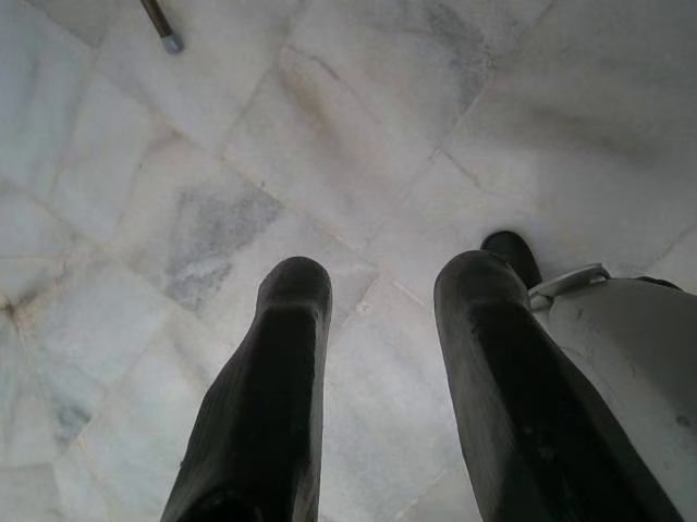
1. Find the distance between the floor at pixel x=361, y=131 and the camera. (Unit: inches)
Approx. 24.0 in.
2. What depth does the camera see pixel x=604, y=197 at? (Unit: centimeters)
Approx. 55.5 cm.
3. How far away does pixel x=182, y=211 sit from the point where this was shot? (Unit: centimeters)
Approx. 69.0 cm.
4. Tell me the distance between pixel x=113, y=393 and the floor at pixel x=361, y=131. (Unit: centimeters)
Approx. 60.6 cm.
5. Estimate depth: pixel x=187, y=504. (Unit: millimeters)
Approx. 73 mm.
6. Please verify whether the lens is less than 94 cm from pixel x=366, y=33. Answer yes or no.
Yes.
